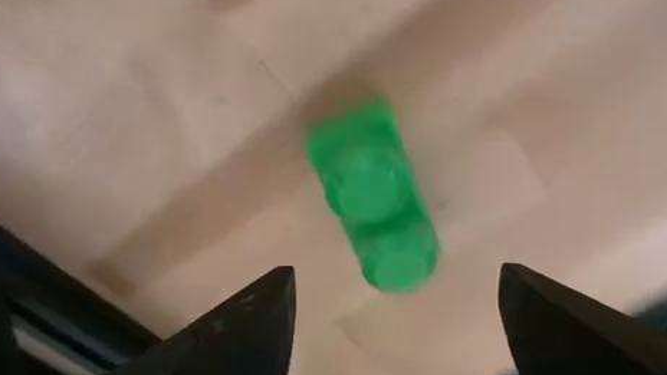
The camera is separated from the studded green block @ (373, 201) by 0.16 metres.
The range from the camera to point (321, 246) is 0.22 metres.
The distance of point (329, 99) from the studded green block @ (373, 201) is about 0.05 metres.
Looking through the camera, point (89, 138) is about 0.18 metres away.
